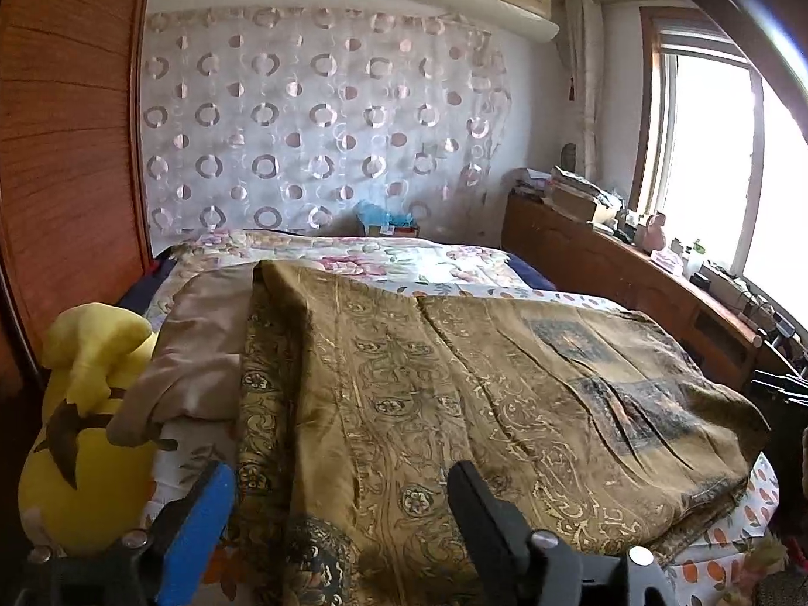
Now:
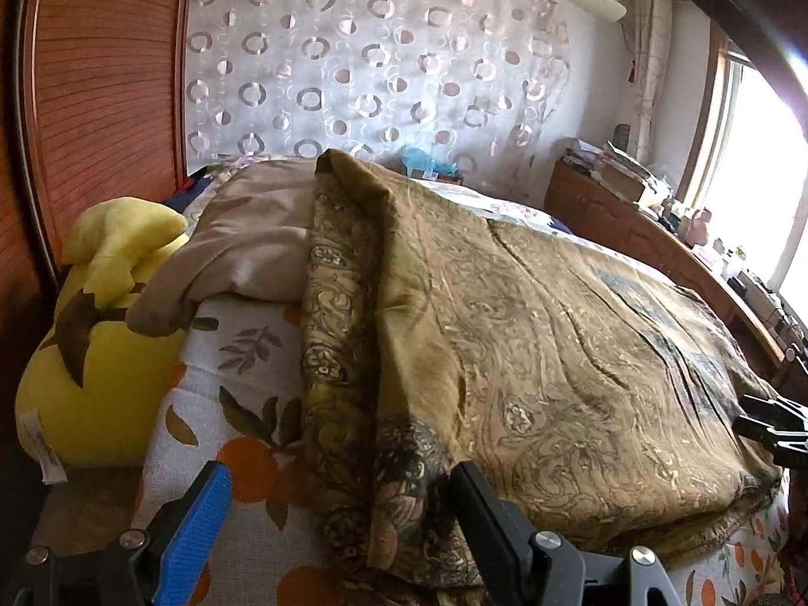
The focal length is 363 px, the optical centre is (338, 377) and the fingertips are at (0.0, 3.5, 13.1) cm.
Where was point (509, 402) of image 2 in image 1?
[407, 489]
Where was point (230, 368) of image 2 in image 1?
[188, 482]
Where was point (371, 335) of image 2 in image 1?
[292, 447]
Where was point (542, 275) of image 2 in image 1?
[465, 347]
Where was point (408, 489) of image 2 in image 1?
[305, 566]
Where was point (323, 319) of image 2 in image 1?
[251, 441]
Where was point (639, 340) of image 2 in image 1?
[564, 393]
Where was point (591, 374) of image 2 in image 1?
[499, 445]
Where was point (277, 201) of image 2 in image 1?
[217, 324]
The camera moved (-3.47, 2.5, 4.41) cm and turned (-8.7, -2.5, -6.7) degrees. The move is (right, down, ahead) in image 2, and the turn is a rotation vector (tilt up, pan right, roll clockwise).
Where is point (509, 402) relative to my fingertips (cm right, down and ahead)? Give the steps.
Same point in image 1: (407, 489)
Lens distortion: too large to triangulate
Depth ~ 13.9 cm
Right of the camera ~ 7.1 cm
Down from the camera ~ 1.1 cm
From the fingertips = (right, down, depth) - fingertips = (7.1, 1.1, 13.9) - (0.0, 3.5, 13.1) = (7.1, -2.4, 0.8) cm
Between the fingers? no
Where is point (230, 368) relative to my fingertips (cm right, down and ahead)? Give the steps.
Same point in image 1: (188, 482)
Lens distortion: too large to triangulate
Depth ~ 15.5 cm
Right of the camera ~ -4.8 cm
Down from the camera ~ -0.4 cm
From the fingertips = (right, down, depth) - fingertips = (-4.8, -0.4, 15.5) - (0.0, 3.5, 13.1) = (-4.8, -3.9, 2.4) cm
Between the fingers? no
